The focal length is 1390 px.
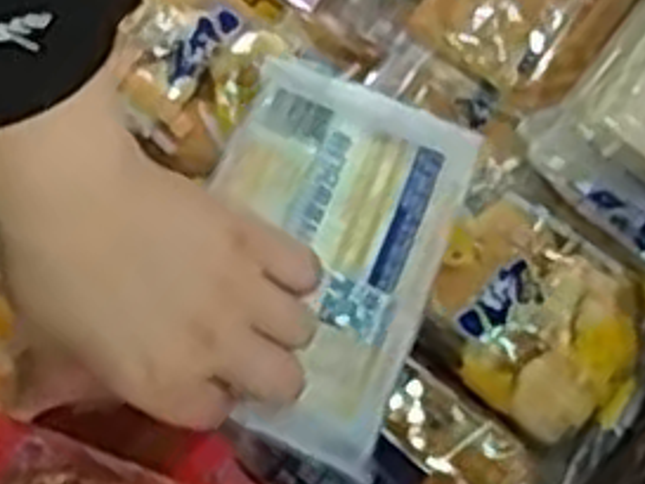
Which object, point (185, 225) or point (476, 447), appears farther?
point (476, 447)

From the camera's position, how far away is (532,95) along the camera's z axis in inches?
23.45

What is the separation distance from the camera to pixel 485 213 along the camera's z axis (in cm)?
56.9

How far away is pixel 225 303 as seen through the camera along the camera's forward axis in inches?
18.59

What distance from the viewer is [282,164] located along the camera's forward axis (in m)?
0.549

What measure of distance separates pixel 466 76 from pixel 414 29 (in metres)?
0.031

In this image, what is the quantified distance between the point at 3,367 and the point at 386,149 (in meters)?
0.172

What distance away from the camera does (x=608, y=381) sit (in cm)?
55.6

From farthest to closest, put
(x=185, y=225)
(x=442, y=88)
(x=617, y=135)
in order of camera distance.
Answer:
(x=442, y=88)
(x=617, y=135)
(x=185, y=225)

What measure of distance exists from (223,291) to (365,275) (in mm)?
87

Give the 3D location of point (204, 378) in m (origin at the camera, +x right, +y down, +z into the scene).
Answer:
(-0.040, 0.047, 0.476)

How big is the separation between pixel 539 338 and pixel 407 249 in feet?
0.219

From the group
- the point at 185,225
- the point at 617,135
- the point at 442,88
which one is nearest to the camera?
the point at 185,225

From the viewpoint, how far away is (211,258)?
467mm

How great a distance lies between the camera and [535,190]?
1.922 feet

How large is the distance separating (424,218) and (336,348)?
0.065m

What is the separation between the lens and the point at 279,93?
563mm

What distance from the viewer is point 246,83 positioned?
56.5 cm

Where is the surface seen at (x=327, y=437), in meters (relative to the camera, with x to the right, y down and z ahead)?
(0.002, 0.074, 0.529)

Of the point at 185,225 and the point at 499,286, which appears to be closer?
the point at 185,225

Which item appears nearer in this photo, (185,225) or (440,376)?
(185,225)

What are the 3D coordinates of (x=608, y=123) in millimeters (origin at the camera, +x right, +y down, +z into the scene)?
(111, -46, 537)

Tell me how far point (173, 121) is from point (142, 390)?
0.479 feet
